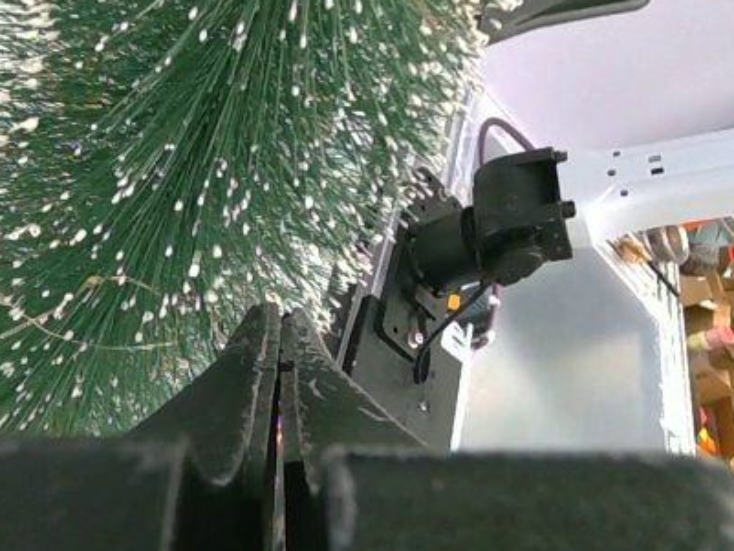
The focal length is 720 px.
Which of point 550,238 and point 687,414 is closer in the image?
point 550,238

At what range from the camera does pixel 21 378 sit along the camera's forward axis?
0.181 metres

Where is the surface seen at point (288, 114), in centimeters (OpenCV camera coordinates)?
(-1.5, -3.1, 13.3)

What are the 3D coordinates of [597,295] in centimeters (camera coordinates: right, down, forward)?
(28.2, 2.3, 92.1)

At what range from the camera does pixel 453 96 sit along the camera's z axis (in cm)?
13.8

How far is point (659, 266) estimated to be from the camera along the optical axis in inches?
43.96

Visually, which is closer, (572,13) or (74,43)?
(74,43)

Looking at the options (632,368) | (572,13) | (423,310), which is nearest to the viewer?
(572,13)

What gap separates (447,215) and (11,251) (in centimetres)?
48.7

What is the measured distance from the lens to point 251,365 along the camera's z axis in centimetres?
10.9

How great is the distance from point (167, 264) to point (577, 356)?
0.735m

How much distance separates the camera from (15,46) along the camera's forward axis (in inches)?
5.22

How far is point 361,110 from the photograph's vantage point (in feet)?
0.448

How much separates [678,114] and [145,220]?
83.1cm

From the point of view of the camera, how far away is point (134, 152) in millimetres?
138

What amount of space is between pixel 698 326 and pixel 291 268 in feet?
10.975

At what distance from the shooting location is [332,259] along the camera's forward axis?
0.155 metres

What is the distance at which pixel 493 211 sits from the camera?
0.560 metres

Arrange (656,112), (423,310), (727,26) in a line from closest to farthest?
(423,310)
(727,26)
(656,112)

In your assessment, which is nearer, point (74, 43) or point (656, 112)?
point (74, 43)

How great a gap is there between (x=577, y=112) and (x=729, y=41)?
171 millimetres

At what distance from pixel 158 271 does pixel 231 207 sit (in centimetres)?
2.4

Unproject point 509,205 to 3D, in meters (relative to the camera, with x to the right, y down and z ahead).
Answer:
(0.107, -0.054, 0.557)
